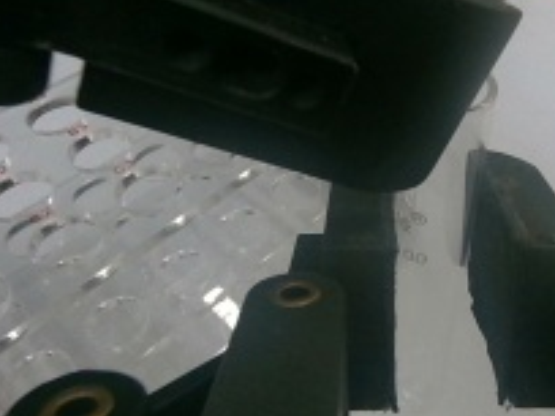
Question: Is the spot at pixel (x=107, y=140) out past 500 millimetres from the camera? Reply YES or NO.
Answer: NO.

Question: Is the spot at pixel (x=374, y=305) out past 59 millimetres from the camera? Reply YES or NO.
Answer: YES.

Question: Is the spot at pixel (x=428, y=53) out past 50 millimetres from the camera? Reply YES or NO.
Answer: YES.

